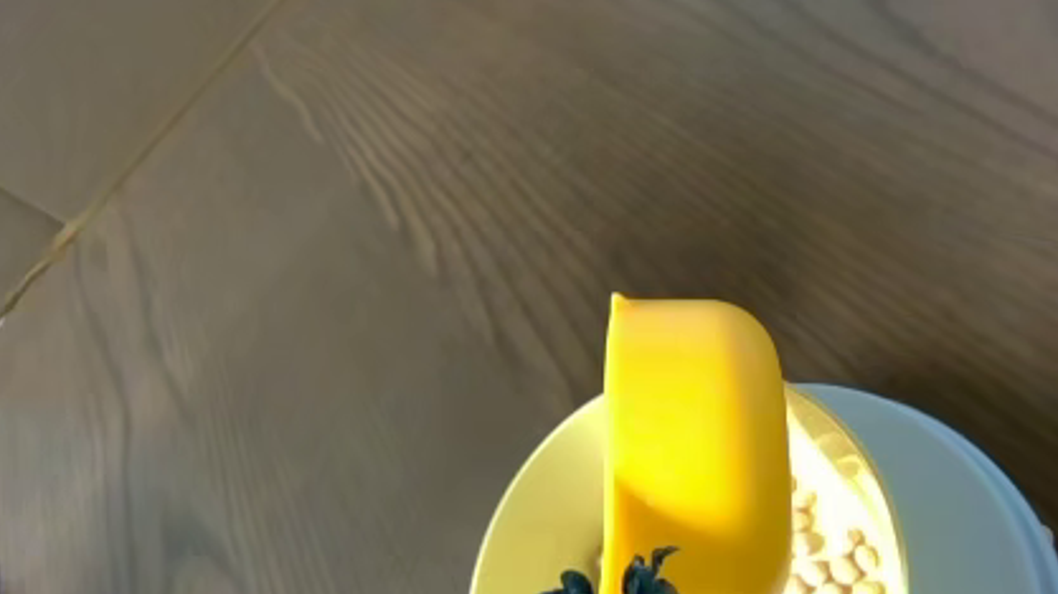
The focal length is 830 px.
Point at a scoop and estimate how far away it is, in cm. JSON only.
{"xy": [698, 460], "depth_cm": 12.9}
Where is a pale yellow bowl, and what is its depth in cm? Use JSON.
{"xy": [539, 541], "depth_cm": 24.5}
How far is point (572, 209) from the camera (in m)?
0.418
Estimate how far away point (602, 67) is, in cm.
46.1
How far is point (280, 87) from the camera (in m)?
0.710
